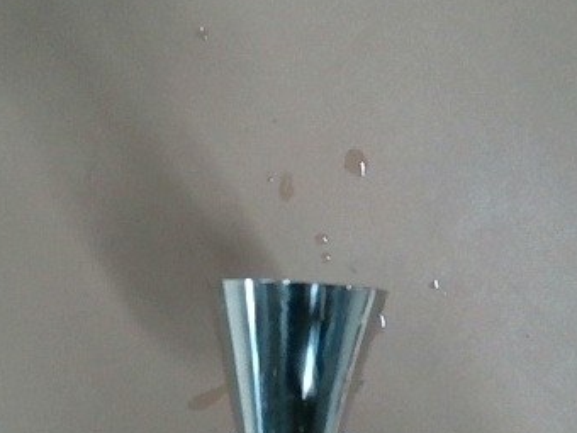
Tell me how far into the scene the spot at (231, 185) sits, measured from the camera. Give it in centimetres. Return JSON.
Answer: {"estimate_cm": 33.6}
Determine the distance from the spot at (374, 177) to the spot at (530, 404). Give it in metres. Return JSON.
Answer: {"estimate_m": 0.164}
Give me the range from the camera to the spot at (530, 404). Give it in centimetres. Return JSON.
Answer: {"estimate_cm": 36.5}
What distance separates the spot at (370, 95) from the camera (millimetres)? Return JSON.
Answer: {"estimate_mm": 321}
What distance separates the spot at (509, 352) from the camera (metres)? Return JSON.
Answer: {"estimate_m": 0.356}
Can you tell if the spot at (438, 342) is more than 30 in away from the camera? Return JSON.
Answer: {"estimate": false}
